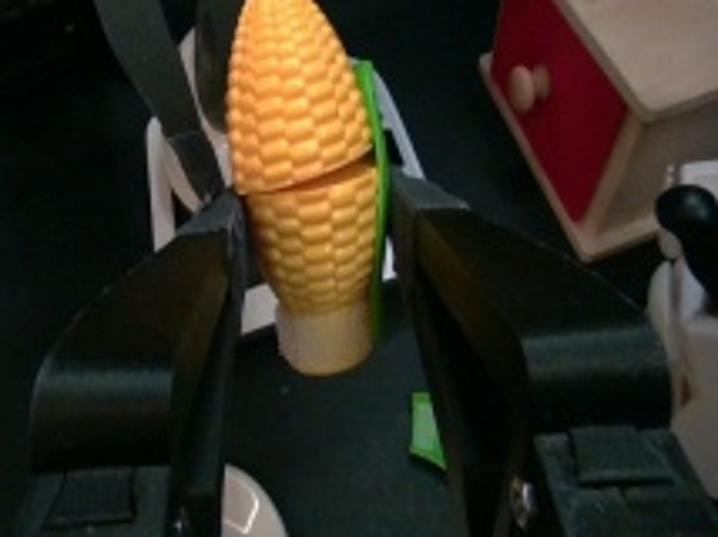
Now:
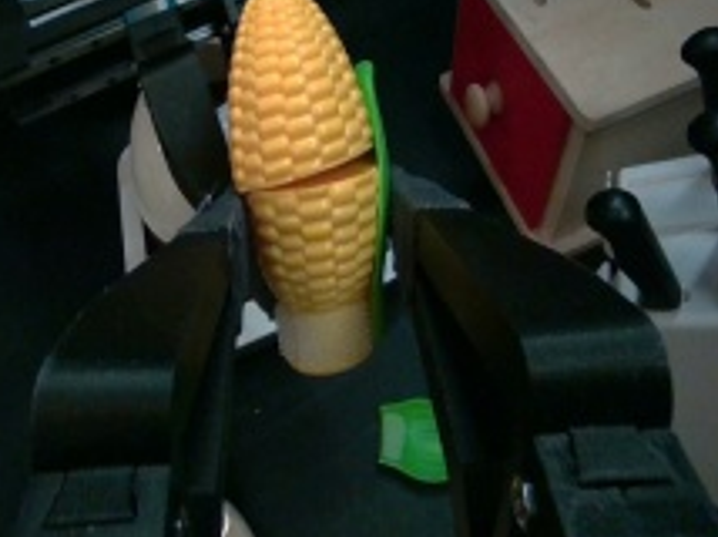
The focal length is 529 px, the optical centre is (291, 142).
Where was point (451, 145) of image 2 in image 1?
[490, 130]
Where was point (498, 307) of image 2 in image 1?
on the gripper
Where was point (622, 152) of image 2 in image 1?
[685, 146]
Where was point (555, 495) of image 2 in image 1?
on the gripper
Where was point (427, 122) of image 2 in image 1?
[465, 105]
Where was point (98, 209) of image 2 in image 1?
[125, 177]
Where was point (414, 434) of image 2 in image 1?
hidden
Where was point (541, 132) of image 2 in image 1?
[592, 121]
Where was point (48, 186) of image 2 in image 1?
[75, 150]
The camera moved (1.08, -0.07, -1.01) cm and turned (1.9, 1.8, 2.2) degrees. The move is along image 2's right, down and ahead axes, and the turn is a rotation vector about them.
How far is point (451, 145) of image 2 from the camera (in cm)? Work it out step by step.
In image 1: (490, 130)
Lens distortion: small
With the camera's turn undone = (490, 130) rotated by (-1.9, -1.8, -2.2) degrees = (471, 140)
Shift in x = 471 − 451 = 20 px
Pixels from centre = 471 − 291 = 180 px
Depth = (focal length × move right − pixels from centre × move ahead) / shift = (529 × 1.08 − 180 × (-1.01)) / 20 = (571.32 − (-181.8)) / 20 = 753.12 / 20 = 37.7 cm
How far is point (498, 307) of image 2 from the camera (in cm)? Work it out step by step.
In image 1: it moves with the camera, so can't triangulate
Estimated depth ≈ 8.1 cm
